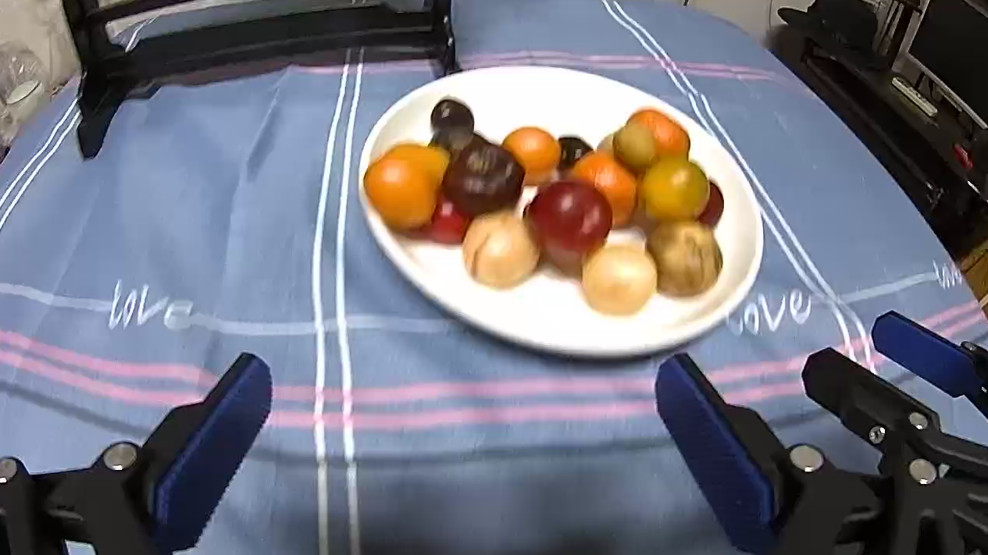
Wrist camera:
(1) Give me the width of the dark fruit near (485, 177), please.
Solution: about 1.6 inches
(2) From the camera's point of view, which is nearer: the black stand near (112, 71) or the large orange near (598, 166)?
Solution: the large orange
(3) How far is the dark fruit near (485, 177) from me, looking through this camera?
Solution: about 9.6 inches
